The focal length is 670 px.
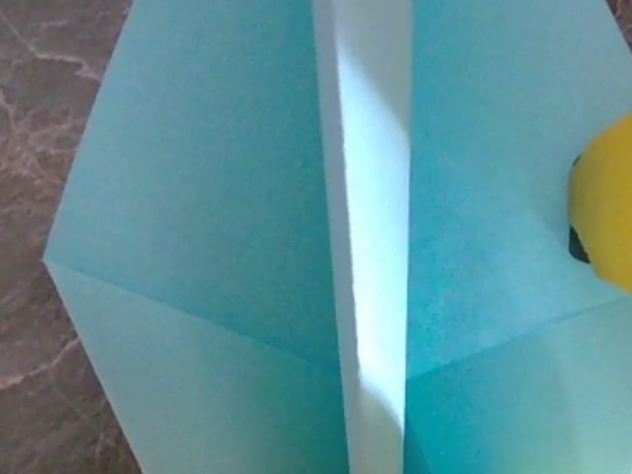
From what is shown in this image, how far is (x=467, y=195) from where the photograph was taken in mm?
104

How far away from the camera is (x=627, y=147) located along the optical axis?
0.242 feet

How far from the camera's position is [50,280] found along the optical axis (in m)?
0.100

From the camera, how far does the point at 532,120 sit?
0.105m

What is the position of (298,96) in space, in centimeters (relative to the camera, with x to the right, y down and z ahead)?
(-0.2, -2.0, 10.1)

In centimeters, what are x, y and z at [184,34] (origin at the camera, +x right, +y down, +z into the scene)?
(-1.9, -2.9, 10.3)

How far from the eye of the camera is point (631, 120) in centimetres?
7.3

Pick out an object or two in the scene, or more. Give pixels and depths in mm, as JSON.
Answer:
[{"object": "paper", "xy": [229, 212], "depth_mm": 100}]

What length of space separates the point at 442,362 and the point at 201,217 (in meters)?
0.042

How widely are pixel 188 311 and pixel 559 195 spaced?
60 mm

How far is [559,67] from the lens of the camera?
107 millimetres

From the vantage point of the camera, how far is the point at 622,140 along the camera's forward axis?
75 mm

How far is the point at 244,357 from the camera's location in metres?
0.098

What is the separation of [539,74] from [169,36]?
57 mm

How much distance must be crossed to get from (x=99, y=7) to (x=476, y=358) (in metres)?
0.077
